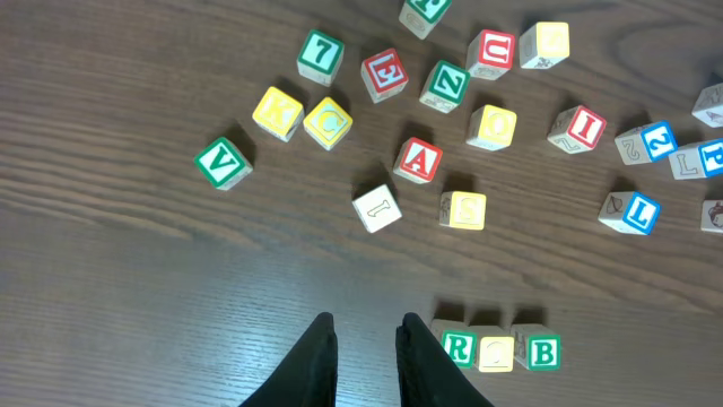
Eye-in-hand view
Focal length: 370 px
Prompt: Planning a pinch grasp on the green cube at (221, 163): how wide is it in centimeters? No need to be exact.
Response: 3 cm.

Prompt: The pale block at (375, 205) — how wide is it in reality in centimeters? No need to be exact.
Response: 3 cm.

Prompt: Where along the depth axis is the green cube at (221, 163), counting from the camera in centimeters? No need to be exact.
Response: 29 cm.

